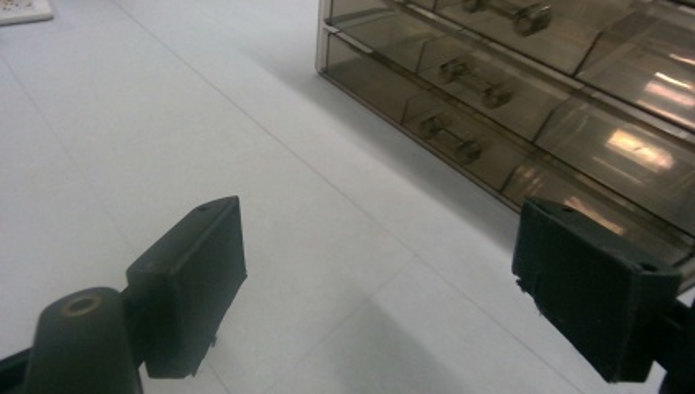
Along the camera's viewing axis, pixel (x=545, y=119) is 15.6 cm out.
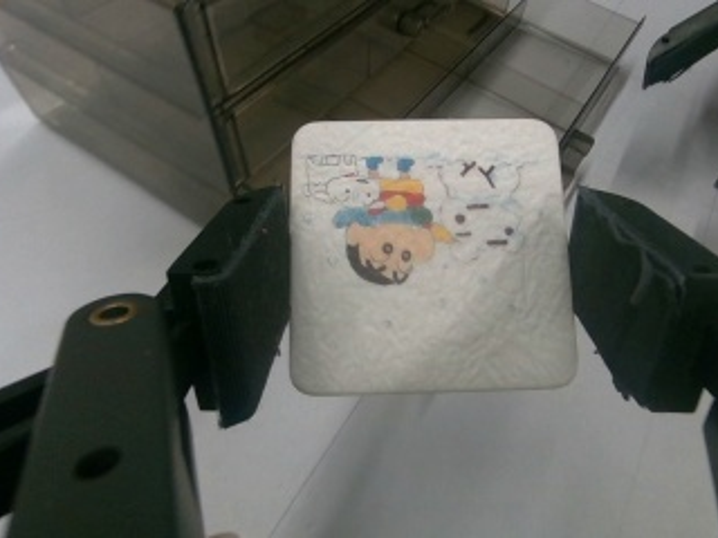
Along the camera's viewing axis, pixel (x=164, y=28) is 12.7 cm out.
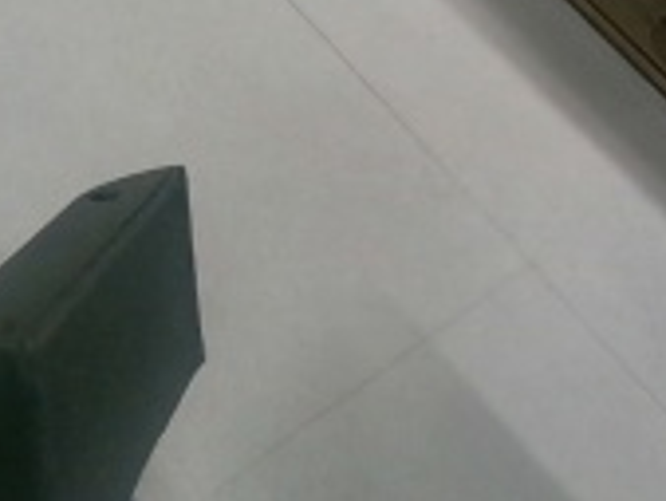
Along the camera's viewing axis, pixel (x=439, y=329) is 14.3 cm out.
